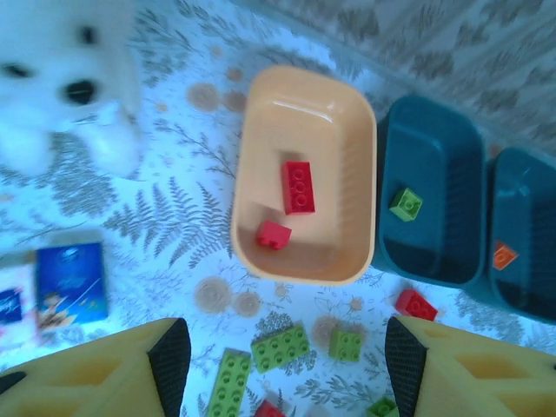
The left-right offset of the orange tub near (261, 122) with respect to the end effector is 2.7 cm left.
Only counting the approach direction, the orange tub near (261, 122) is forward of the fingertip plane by 36.4 cm.
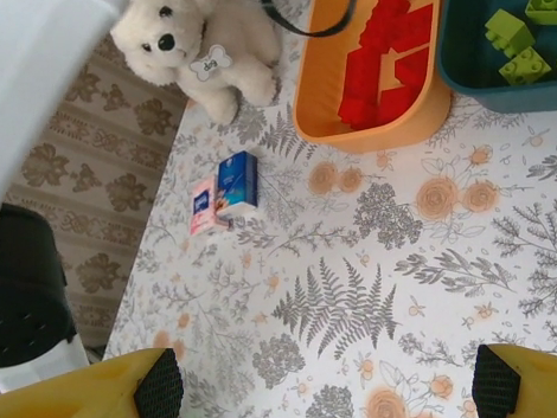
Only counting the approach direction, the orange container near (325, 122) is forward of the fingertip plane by 42.6 cm.
